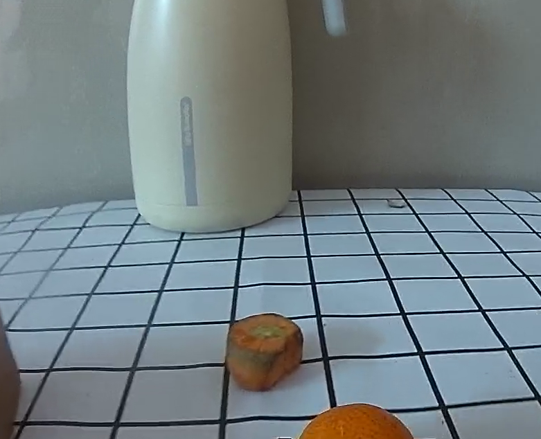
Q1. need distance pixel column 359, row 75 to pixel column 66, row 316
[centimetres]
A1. around 32.8 cm

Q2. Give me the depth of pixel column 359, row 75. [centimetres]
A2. around 46.6 cm

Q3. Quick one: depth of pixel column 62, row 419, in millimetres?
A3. around 201 mm

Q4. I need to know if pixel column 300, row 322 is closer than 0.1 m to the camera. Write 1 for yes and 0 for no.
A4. 0

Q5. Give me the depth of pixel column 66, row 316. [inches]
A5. around 11.2 in

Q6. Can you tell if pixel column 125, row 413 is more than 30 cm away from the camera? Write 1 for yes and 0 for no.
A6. 0

